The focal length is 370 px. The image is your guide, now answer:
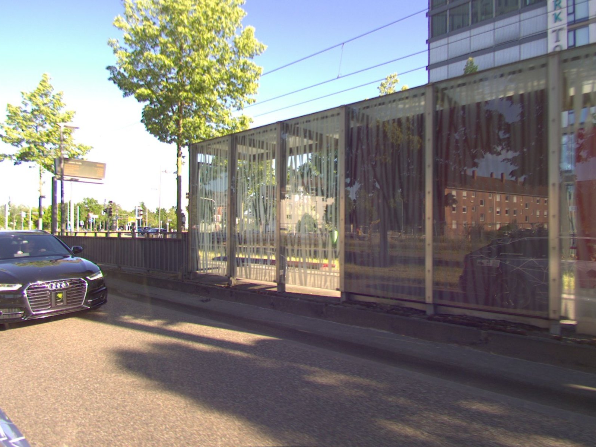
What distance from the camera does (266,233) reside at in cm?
630

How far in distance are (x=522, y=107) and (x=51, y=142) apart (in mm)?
16014

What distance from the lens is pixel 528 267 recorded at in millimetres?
3969

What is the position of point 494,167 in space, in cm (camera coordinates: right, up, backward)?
(214, 59, -415)

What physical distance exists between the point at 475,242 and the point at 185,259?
536 centimetres

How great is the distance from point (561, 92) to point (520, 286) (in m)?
1.88

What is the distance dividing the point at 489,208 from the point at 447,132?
1007 millimetres

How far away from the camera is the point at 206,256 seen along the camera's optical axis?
708 centimetres

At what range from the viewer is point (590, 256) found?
3.67 meters

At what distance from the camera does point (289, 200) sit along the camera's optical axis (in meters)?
5.83

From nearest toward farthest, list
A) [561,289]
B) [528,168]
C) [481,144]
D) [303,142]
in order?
[561,289] → [528,168] → [481,144] → [303,142]

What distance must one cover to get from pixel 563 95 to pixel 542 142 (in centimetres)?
45

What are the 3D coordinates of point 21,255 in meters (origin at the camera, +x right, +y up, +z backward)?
(-5.23, -0.59, -6.80)

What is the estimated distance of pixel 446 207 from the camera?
4.43 meters

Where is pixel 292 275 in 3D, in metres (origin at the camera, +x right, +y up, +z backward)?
(-0.13, -1.06, -7.93)

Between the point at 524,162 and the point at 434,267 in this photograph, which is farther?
the point at 434,267

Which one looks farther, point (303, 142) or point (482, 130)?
point (303, 142)

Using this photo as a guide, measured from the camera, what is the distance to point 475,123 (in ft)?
14.0

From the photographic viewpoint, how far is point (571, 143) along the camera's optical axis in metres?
3.76

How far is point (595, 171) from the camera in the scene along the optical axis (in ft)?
12.0

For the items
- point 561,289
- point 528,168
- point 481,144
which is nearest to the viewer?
point 561,289

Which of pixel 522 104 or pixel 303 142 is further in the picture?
pixel 303 142

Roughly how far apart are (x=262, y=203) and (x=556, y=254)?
4.01 m
